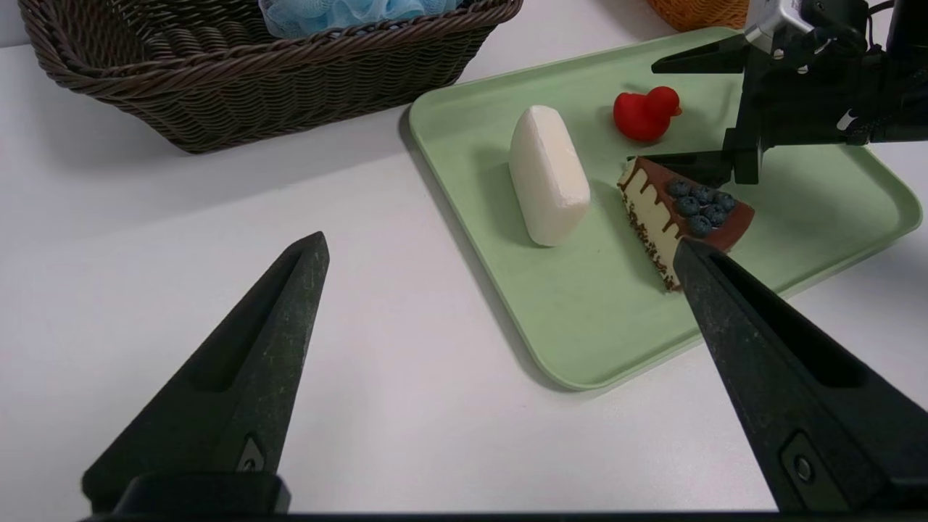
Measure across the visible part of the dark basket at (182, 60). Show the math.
True size ~ 26.6 cm
Opposite edges: (49, 76), (459, 76)
Size in pixels = 459 - 49 = 410 px
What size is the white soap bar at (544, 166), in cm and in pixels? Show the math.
True size ~ 9.2 cm
Opposite edges: (527, 110), (567, 236)
Size in pixels = sqrt((567 - 527)**2 + (236 - 110)**2) = 132 px
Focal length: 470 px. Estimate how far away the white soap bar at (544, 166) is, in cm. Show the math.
Distance from the camera = focal length * true size / size in pixels = 470 * 9.2 / 132 = 32.8 cm
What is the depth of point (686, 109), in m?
0.432
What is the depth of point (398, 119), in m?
0.388
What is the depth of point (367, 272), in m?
0.318
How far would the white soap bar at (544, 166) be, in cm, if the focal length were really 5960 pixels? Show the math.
Distance from the camera = focal length * true size / size in pixels = 5960 * 9.2 / 132 = 415.4 cm
